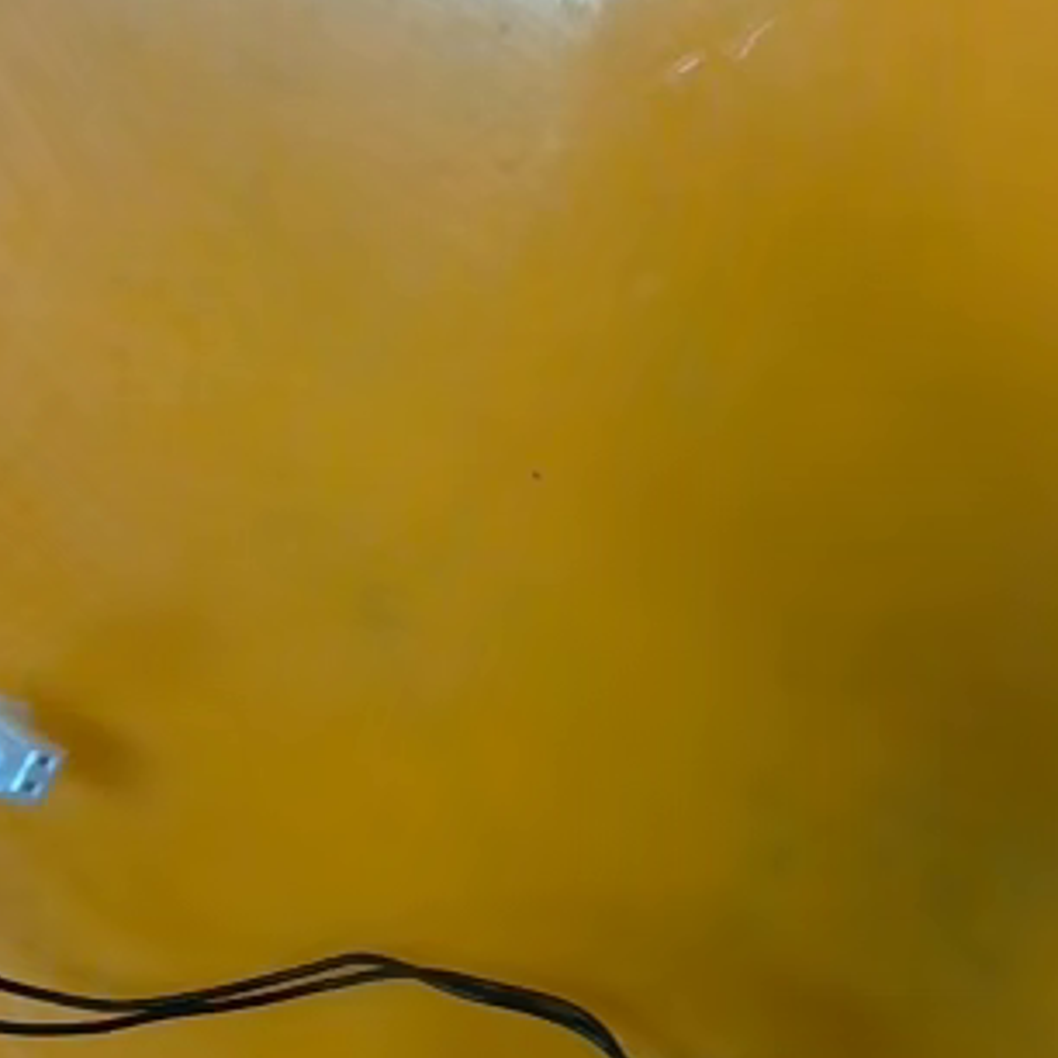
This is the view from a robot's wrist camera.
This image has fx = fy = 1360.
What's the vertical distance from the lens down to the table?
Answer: 9.8 cm
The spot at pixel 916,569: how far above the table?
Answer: 0.0 cm
